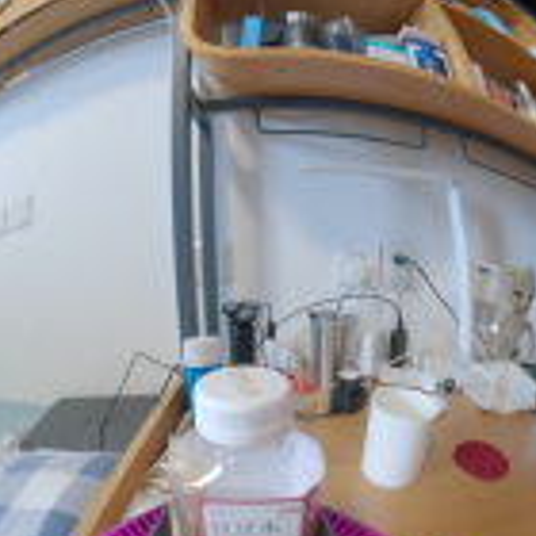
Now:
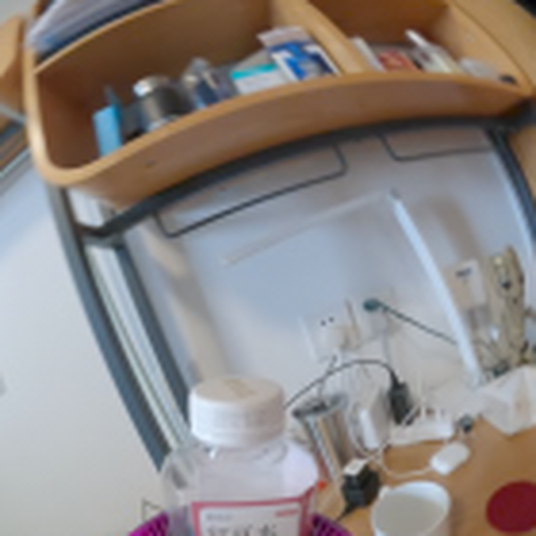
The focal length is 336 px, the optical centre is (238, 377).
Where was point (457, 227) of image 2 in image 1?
[493, 235]
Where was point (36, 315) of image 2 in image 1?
[93, 161]
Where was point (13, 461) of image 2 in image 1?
[11, 295]
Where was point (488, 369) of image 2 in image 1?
[476, 358]
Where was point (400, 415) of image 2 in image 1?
[396, 353]
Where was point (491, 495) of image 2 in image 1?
[461, 443]
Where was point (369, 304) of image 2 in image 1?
[399, 258]
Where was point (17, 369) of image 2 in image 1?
[52, 206]
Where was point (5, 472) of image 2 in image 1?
out of view
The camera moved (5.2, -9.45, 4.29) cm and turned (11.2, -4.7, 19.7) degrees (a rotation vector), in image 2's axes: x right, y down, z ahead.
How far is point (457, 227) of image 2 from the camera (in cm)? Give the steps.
Same point in image 1: (493, 235)
Lens distortion: too large to triangulate
Depth ≈ 49.6 cm
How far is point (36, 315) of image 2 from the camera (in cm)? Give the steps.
Same point in image 1: (93, 161)
Lens distortion: too large to triangulate
Depth ≈ 63.2 cm
